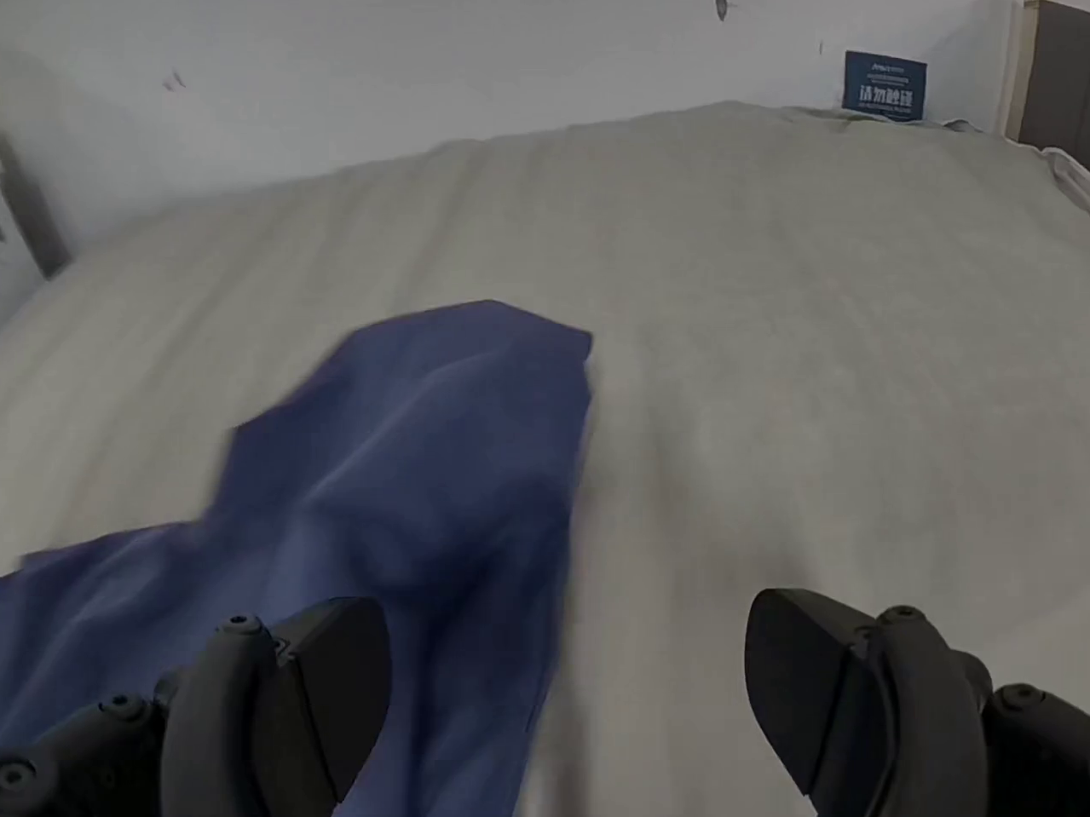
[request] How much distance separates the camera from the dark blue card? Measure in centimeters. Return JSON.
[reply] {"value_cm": 63.2}
